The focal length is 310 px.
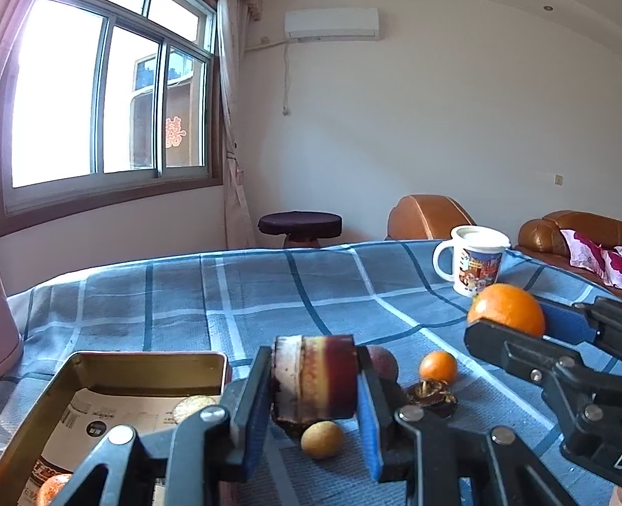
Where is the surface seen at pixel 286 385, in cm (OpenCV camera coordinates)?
(-0.8, 4.4, 9.5)

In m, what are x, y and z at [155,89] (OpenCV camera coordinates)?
(-0.944, -1.020, 1.529)

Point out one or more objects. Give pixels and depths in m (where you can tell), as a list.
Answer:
- printed white mug (474,260): 0.420 m
- reddish fruit (382,361)
- dark stool (300,224): 2.088 m
- mandarin (51,490)
- pale round fruit (192,406)
- yellow-brown fruit (322,440): 0.172 m

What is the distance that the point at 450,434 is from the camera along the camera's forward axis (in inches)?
2.49

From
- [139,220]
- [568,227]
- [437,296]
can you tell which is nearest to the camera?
[437,296]

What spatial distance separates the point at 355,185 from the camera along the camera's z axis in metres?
2.504

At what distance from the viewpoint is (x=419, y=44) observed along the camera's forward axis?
207.9cm

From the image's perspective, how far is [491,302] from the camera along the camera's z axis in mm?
119

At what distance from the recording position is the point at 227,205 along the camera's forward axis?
7.917 feet

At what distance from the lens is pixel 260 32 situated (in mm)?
2249

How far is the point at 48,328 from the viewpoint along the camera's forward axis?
28.5cm

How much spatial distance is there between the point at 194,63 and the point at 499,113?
2.502 metres

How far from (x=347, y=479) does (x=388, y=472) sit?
0.131 metres

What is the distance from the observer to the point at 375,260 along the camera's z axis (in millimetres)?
486

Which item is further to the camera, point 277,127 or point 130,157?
point 277,127

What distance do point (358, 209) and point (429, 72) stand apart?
4.510 ft

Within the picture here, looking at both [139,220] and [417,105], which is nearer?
[139,220]

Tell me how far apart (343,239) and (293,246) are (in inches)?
23.65
